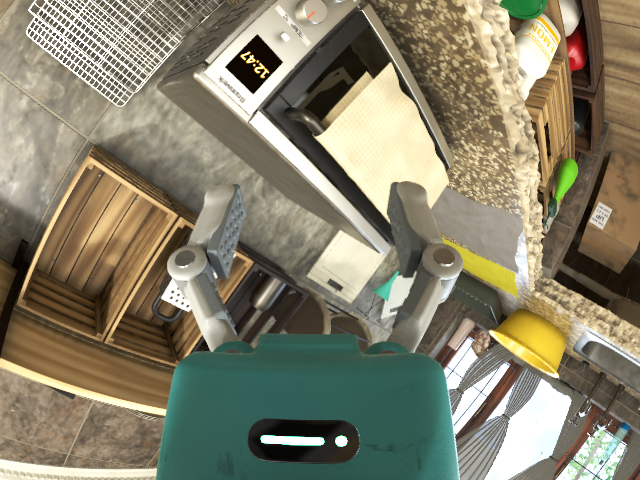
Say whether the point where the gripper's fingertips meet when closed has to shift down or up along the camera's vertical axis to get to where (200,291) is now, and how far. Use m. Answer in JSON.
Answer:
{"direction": "down", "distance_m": 0.027}

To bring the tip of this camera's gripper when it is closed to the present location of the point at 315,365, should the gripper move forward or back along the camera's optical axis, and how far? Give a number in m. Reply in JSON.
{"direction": "back", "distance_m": 0.061}

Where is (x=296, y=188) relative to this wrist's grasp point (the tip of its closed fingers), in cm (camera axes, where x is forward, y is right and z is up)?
(48.8, -4.3, 8.5)

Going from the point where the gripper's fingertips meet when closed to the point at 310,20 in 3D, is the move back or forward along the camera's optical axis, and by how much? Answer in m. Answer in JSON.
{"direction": "forward", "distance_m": 0.225}

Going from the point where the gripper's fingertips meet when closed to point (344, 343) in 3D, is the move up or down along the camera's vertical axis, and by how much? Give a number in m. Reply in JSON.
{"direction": "down", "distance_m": 0.034}

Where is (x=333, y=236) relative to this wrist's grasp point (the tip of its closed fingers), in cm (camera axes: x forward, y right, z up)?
(106.6, 5.1, 0.0)

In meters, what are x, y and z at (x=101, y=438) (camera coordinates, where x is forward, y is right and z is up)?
(0.904, -0.864, -0.785)

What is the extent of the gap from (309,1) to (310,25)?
3.4 centimetres

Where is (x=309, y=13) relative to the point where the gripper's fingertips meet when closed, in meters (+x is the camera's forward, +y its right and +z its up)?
(0.219, -0.011, 0.273)

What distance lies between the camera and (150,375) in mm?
699

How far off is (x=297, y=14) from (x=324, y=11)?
0.04m

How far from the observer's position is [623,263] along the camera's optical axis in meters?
1.03

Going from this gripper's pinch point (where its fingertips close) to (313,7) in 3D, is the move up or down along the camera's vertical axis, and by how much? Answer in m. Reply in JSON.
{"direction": "up", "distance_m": 0.282}

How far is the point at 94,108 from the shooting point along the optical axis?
0.58 meters

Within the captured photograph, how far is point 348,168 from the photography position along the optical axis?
1.404 ft

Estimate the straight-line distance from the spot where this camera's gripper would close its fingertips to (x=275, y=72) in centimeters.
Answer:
32.6

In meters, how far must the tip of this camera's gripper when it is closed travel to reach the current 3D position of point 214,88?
0.30

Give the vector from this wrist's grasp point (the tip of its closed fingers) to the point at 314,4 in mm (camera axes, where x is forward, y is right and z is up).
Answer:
(217, -5, 287)

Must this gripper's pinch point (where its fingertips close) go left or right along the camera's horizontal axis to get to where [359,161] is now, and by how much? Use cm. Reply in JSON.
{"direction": "right", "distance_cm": 5.6}

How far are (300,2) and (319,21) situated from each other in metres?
0.04
